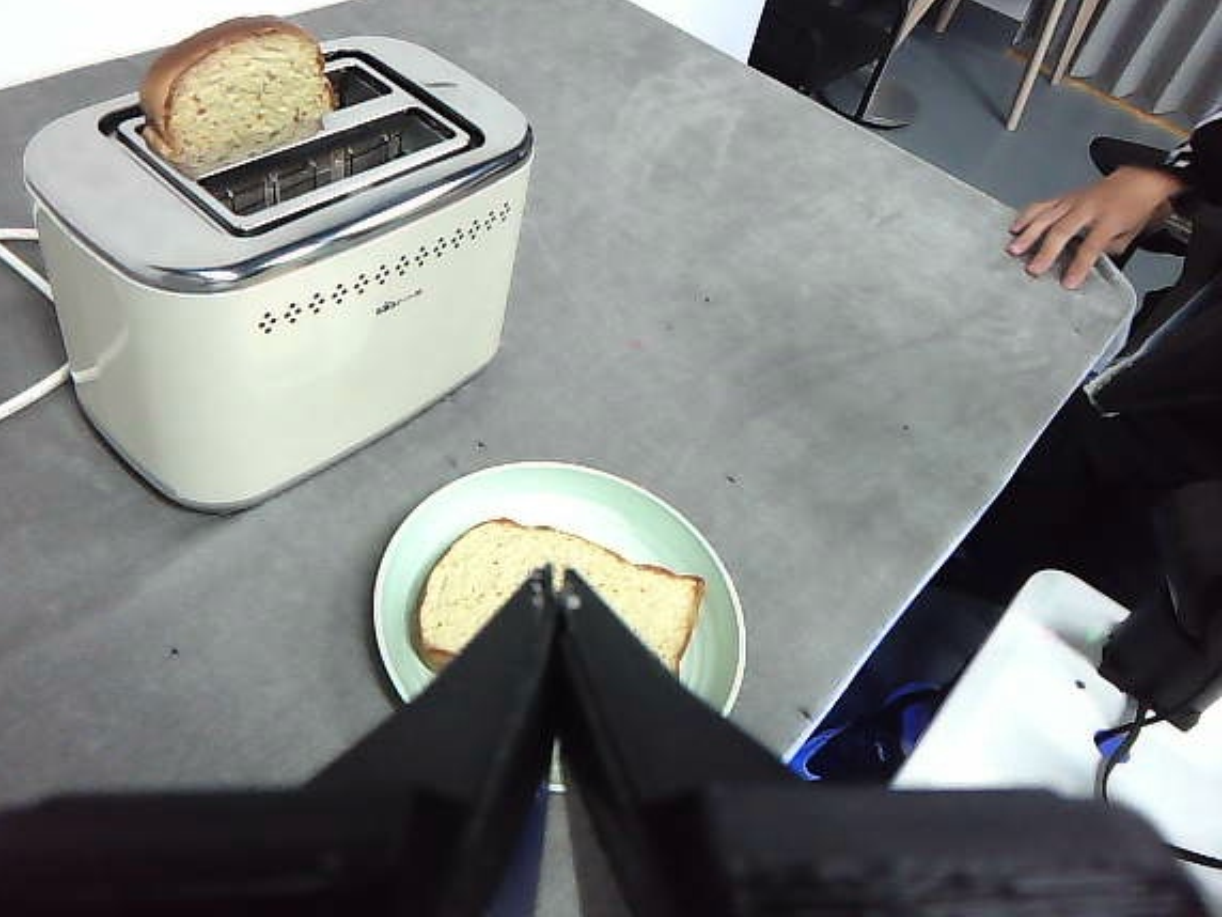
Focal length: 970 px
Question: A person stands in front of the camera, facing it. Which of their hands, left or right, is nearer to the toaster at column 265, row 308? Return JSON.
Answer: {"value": "right"}

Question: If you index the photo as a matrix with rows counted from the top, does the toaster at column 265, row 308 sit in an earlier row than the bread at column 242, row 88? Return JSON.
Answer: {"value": "no"}

